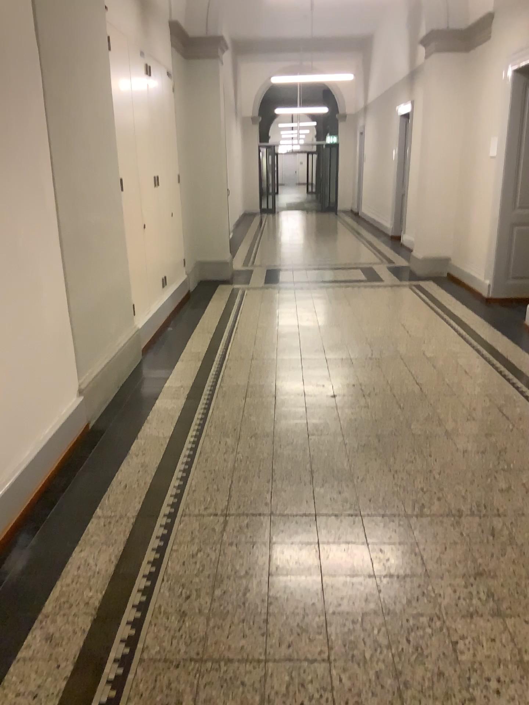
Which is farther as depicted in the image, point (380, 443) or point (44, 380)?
point (380, 443)

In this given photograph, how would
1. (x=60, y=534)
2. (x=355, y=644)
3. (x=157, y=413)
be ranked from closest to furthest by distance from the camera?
(x=355, y=644), (x=60, y=534), (x=157, y=413)

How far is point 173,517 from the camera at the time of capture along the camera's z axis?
2.65 m

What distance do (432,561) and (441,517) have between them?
33 centimetres

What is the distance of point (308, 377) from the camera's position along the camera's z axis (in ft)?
14.5

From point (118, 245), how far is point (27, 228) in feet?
5.29

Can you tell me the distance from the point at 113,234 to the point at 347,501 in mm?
2590

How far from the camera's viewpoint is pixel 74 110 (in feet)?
11.4

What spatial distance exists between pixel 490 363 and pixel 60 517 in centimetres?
342

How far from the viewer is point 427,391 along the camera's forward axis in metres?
4.10

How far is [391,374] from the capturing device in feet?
14.5

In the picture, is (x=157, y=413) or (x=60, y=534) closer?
(x=60, y=534)

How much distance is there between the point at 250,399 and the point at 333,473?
1.15m

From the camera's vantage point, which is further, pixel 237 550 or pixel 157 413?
pixel 157 413

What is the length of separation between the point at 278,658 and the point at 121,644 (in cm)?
52

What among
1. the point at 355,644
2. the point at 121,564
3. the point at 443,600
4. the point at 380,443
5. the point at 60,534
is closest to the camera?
the point at 355,644

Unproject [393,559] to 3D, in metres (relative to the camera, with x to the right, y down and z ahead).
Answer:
(0.52, 0.85, 2.34)

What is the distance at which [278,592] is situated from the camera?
2158 mm

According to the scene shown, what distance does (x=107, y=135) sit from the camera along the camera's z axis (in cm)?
413

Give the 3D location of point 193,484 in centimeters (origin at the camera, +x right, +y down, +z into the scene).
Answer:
(-35, 70, 294)

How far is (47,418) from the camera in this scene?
296 cm

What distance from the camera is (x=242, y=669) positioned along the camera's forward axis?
1828mm

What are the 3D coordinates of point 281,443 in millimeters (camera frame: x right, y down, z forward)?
(102, 571, 3387)
